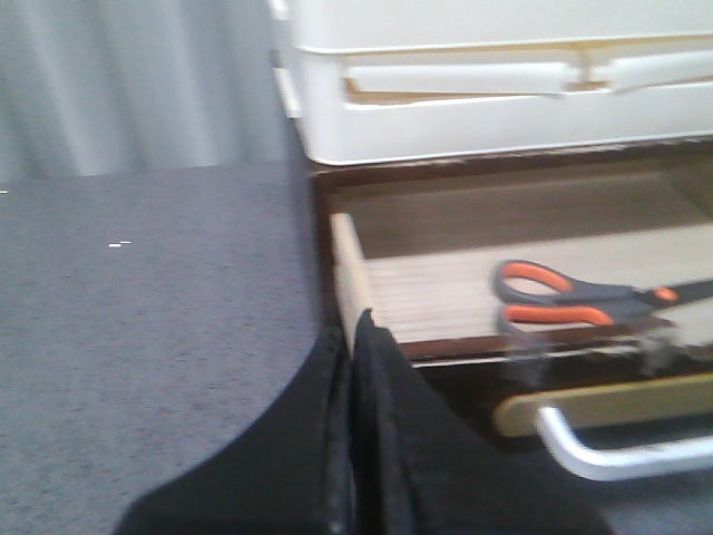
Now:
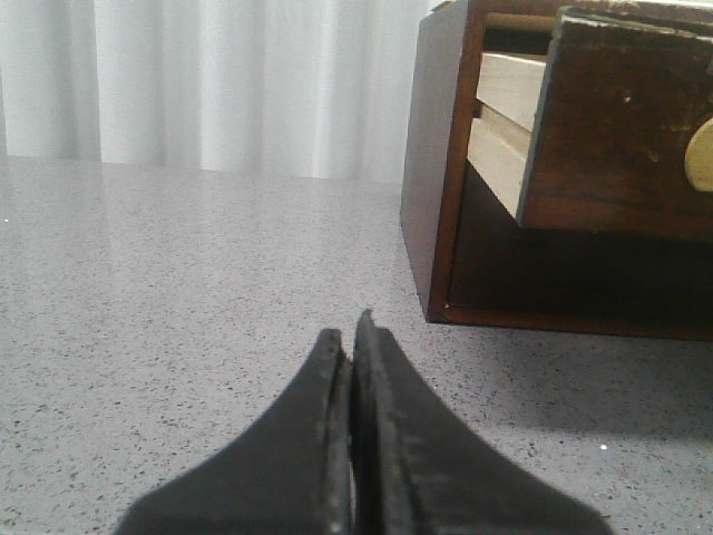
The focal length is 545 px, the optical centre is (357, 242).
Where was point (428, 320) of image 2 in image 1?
hidden
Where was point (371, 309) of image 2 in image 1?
[277, 394]
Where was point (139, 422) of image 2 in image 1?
out of view
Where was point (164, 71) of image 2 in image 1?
[10, 85]
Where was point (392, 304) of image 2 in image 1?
hidden
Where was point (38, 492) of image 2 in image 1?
out of view
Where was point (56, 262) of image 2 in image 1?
out of view
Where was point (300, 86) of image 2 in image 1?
[168, 78]
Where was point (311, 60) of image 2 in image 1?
[174, 50]
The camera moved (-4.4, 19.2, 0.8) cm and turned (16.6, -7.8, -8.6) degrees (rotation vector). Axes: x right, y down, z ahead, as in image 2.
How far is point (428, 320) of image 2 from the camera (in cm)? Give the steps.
In image 1: hidden, so can't triangulate
Estimated depth ≈ 37.7 cm
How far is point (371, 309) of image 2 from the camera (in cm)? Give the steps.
In image 1: (277, 394)
Lens distortion: small
With the camera's turn undone = (277, 394) rotated by (-16.6, 7.8, 8.6) degrees = (309, 570)
Parallax in y = 570 − 309 = 261 px
Pixels from centre = 570 − 242 = 328 px
Depth = (focal length × move down − pixels from centre × move ahead) / parallax = (545 × 19.2 − 328 × 0.8) / 261 = (10464 − 262.4) / 261 = 10201.6 / 261 = 39.1 cm
